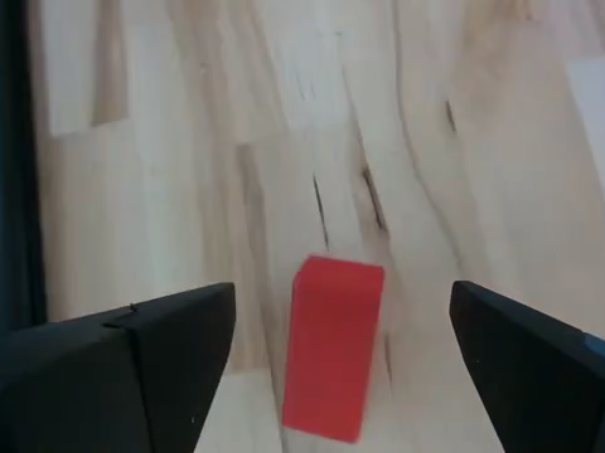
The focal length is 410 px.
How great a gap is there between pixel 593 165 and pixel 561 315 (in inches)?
2.11

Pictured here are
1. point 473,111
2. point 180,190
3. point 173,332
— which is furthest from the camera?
point 180,190

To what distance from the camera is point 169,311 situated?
0.258ft

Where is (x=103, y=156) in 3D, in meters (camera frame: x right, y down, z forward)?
(-0.088, -0.031, 0.180)

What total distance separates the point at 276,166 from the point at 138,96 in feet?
0.238

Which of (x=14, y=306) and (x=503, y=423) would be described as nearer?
(x=503, y=423)

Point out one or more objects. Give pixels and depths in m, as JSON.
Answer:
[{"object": "red block", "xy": [333, 346], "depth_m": 0.137}]

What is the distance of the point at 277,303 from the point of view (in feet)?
0.518

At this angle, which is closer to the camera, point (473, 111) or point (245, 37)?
point (473, 111)

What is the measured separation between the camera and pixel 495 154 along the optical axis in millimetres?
148

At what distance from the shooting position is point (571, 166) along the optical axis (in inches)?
5.60

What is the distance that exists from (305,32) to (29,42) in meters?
0.135

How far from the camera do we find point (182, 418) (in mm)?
74

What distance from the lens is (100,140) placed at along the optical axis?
182mm

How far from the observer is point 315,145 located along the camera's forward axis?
162mm

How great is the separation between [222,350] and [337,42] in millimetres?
129

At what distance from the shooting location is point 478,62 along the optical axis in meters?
0.153

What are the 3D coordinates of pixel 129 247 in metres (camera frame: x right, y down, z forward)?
(-0.074, 0.009, 0.173)
